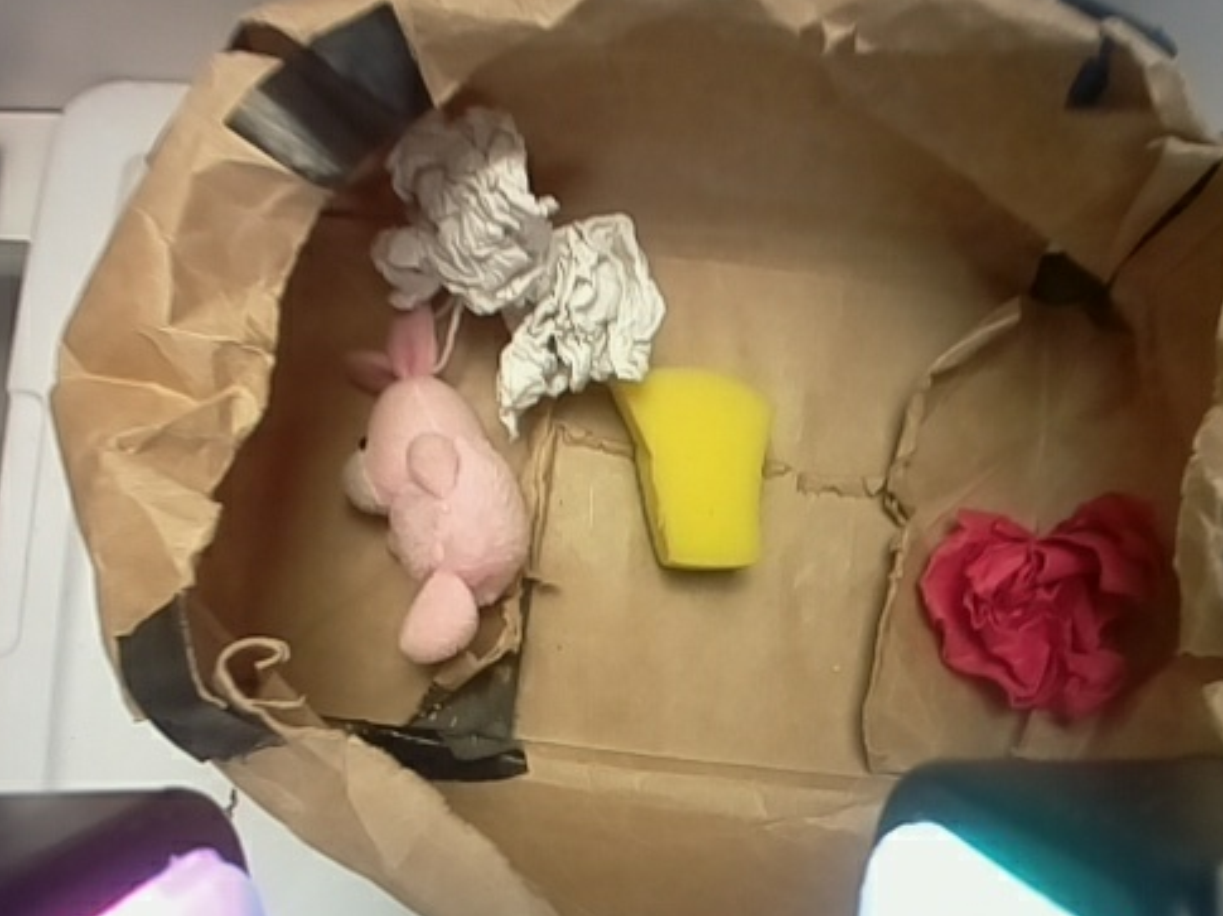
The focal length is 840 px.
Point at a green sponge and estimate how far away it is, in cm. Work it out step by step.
Pixel: (697, 463)
Endpoints: (690, 369), (690, 569)
Size in pixels = 569 - 369 = 200 px
True size: about 5.2 cm
Distance from the camera = focal length * true size / size in pixels = 840 * 5.2 / 200 = 21.8 cm
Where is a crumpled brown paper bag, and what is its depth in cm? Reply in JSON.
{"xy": [273, 261], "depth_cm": 15.6}
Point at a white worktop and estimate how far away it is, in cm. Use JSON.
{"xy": [86, 687], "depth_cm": 24.4}
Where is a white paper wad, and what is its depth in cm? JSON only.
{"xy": [523, 261], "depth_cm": 19.8}
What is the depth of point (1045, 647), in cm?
21.6
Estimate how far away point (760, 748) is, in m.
0.24
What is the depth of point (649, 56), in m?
0.18
